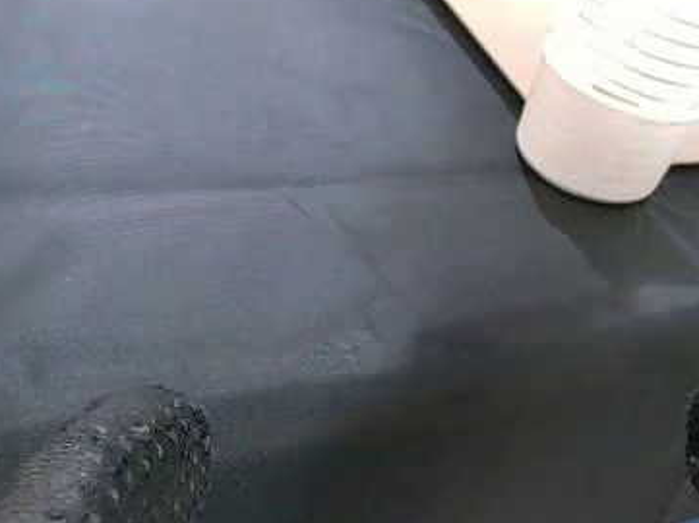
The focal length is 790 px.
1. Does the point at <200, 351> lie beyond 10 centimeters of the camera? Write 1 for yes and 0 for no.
1
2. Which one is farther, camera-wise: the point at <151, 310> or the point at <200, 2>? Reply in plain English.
The farther one is the point at <200, 2>.
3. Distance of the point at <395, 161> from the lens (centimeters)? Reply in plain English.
Around 28.6 centimeters.
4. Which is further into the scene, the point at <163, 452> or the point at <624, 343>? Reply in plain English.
That would be the point at <624, 343>.
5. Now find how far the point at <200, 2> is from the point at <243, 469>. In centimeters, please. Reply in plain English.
approx 22.0 centimeters
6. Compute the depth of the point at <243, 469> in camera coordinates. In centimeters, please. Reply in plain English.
About 20.3 centimeters.
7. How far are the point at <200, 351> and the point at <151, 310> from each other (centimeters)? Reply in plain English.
It comes to 1.9 centimeters.
